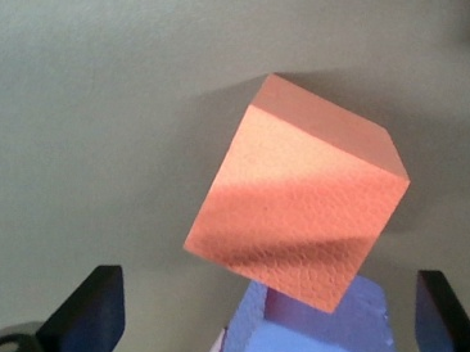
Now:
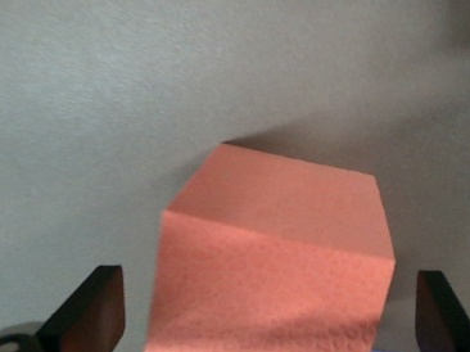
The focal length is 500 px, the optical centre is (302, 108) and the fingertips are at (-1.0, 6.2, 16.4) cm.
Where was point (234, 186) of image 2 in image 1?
[291, 105]
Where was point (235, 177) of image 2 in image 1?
[291, 99]
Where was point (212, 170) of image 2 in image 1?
[272, 89]
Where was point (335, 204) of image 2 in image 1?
[363, 138]
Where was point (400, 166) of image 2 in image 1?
[408, 126]
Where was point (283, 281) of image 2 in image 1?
[323, 179]
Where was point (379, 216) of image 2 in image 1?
[394, 154]
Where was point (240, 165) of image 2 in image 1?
[292, 92]
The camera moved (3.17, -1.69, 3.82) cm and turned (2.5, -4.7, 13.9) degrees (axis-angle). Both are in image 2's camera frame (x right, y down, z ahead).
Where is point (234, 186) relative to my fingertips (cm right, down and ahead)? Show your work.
Same point in image 1: (291, 105)
Lens distortion: small
Without the rotation = (291, 105) rotated by (-2.5, 4.7, -13.9) degrees = (334, 124)
Shift in x = 334 − 234 = 100 px
Pixels from centre = 334 − 302 = 32 px
Depth = (focal length × move right − pixels from centre × move ahead) / shift = (500 × 3.17 − 32 × 3.82) / 100 = (1585 − 122.24) / 100 = 1462.76 / 100 = 14.6 cm
Right of the camera = (x − centre x) × depth / focal length = (234 − 302) × 14.6 / 500 = -2.0 cm
Down from the camera = (y − centre y) × depth / focal length = (186 − 108) × 14.6 / 500 = 2.3 cm
From the fingertips = (right, down, depth) − fingertips = (-2.0, 2.3, 14.6) − (-1.0, 6.2, 16.4) = (-1.0, -3.9, -1.8) cm
Between the fingers? no
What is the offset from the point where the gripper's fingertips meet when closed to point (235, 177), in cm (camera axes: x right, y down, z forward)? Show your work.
Same point in image 1: (291, 99)
Lens distortion: small
Without the rotation = (291, 99) rotated by (-2.5, 4.7, -13.9) degrees = (332, 119)
Shift in x = 332 − 235 = 97 px
Pixels from centre = 332 − 302 = 30 px
Depth = (focal length × move right − pixels from centre × move ahead) / shift = (500 × 3.17 − 30 × 3.82) / 97 = (1585 − 114.6) / 97 = 1470.4 / 97 = 15.2 cm
Right of the camera = (x − centre x) × depth / focal length = (235 − 302) × 15.2 / 500 = -2.0 cm
Down from the camera = (y − centre y) × depth / focal length = (177 − 108) × 15.2 / 500 = 2.1 cm
From the fingertips = (right, down, depth) − fingertips = (-2.0, 2.1, 15.2) − (-1.0, 6.2, 16.4) = (-1.0, -4.1, -1.2) cm
Between the fingers? no
